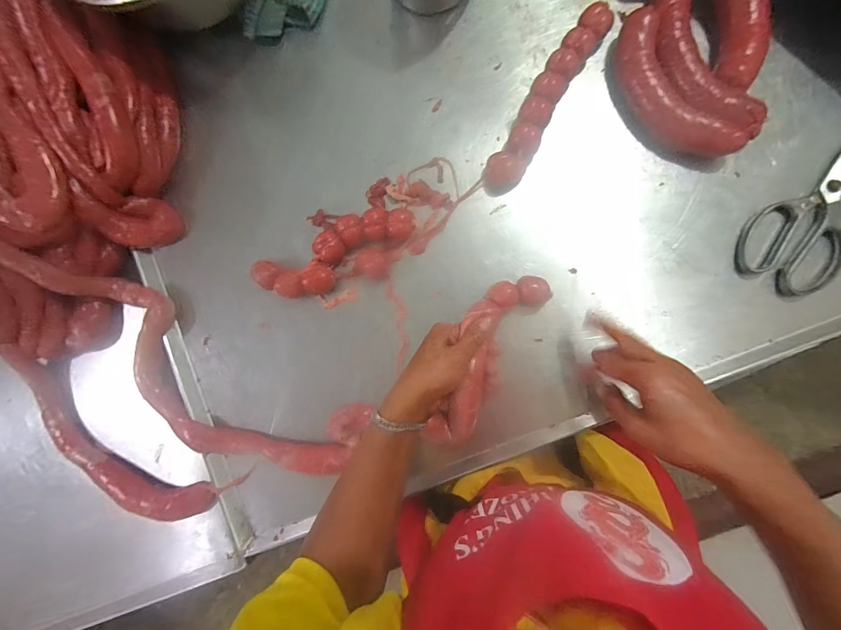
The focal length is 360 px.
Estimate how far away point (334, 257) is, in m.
0.44
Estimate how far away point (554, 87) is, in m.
0.42
